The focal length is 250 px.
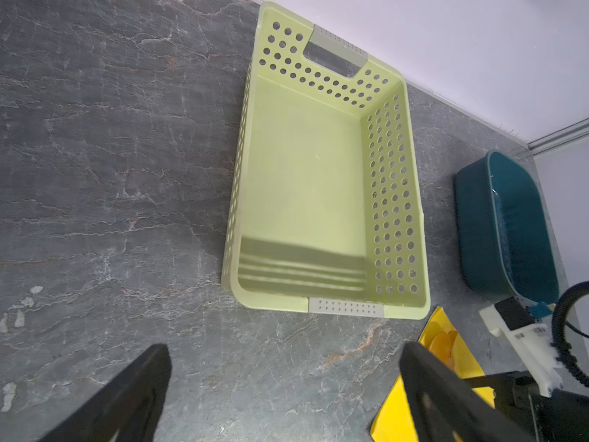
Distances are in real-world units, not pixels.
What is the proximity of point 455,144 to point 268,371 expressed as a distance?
540mm

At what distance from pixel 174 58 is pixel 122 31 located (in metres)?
0.058

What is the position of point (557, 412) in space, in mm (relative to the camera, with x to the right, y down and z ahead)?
(257, 176, 261)

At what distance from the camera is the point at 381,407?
30.5cm

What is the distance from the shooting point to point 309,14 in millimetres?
420

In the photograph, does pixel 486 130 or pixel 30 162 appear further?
pixel 486 130

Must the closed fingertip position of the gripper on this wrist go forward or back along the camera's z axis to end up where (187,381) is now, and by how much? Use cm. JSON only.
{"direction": "forward", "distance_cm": 12.6}

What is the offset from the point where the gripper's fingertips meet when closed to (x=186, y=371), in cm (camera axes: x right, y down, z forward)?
(-9.3, 7.8, 12.7)

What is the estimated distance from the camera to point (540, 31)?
0.462 meters

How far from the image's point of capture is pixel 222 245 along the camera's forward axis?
0.863 ft

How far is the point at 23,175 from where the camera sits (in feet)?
0.652

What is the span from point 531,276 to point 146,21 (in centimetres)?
70.2

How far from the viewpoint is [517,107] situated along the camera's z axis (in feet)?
2.047

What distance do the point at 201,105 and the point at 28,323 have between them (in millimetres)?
248

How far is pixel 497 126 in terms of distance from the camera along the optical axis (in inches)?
26.55

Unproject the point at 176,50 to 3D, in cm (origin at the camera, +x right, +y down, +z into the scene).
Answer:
(-14.5, -19.4, 29.2)

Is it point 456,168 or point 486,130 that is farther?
point 486,130

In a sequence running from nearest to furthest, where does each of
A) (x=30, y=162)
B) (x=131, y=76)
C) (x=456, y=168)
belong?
(x=30, y=162) → (x=131, y=76) → (x=456, y=168)

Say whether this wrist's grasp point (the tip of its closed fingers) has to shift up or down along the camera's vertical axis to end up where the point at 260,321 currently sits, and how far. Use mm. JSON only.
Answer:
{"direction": "down", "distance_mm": 50}

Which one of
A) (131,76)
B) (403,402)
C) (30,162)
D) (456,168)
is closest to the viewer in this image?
(30,162)

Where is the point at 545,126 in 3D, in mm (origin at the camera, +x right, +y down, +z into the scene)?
(659, -233, 691)

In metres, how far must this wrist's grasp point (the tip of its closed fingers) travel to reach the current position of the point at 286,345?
0.191

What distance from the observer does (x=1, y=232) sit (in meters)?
0.185

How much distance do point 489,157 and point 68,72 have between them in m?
0.592

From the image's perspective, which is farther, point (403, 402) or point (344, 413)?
point (403, 402)

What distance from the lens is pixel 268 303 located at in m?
0.186

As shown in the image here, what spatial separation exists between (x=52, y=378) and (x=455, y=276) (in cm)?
51.5
